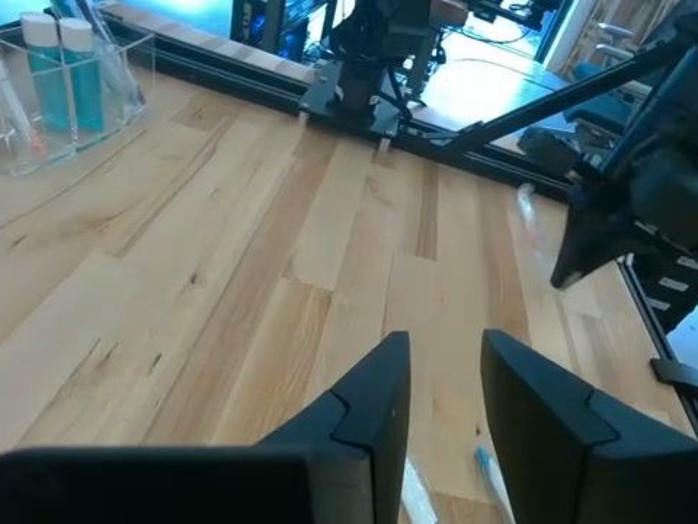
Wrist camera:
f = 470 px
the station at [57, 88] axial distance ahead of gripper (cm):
32
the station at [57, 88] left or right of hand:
left
